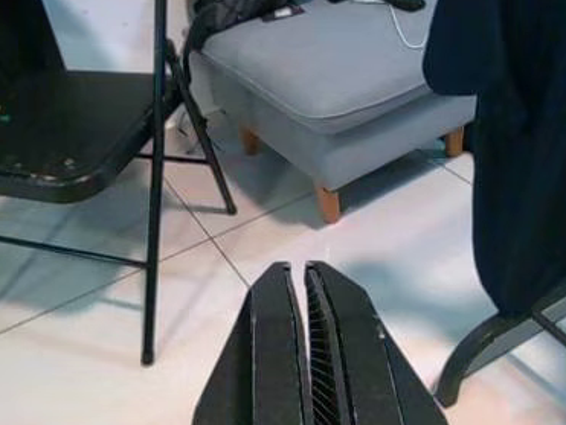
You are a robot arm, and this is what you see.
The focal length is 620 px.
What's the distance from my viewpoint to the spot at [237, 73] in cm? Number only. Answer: 113.0
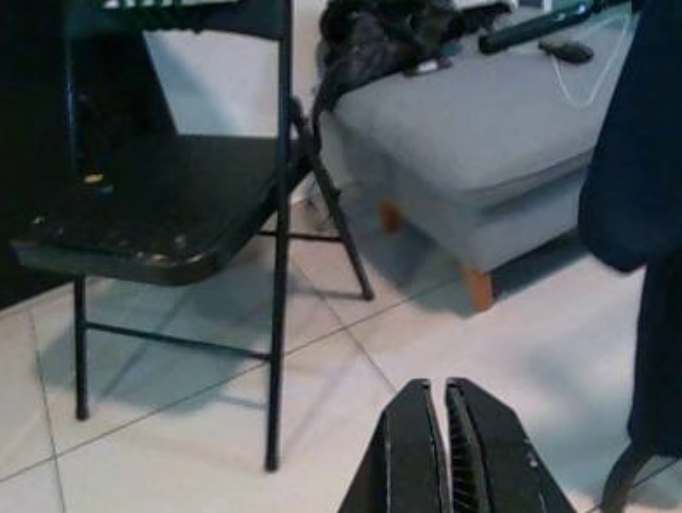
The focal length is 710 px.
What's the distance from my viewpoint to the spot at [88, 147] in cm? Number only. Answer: 116.6
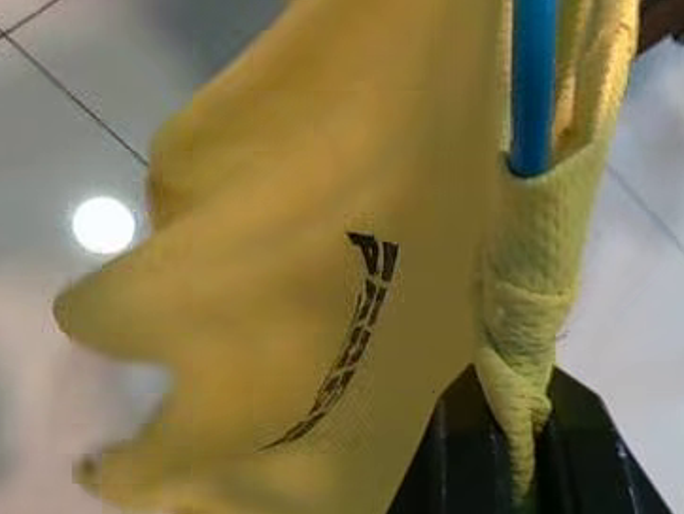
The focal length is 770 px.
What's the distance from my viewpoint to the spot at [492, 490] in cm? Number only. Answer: 7.2
